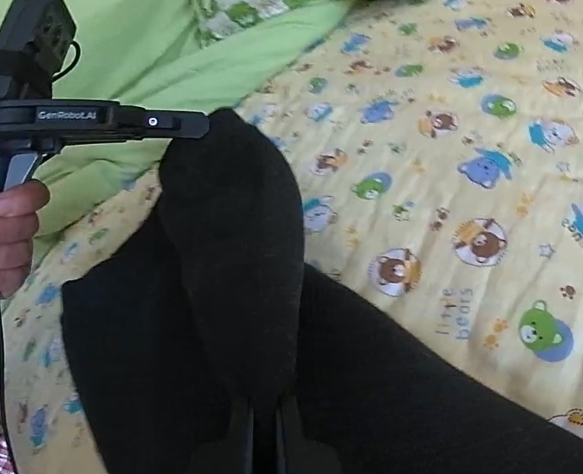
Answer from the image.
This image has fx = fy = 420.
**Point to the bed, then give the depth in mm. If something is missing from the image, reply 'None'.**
<571, 135>, 222 millimetres

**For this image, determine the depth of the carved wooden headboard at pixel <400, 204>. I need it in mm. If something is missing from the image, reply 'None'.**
None

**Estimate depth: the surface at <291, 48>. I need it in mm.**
478 millimetres

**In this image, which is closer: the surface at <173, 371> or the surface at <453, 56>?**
the surface at <173, 371>

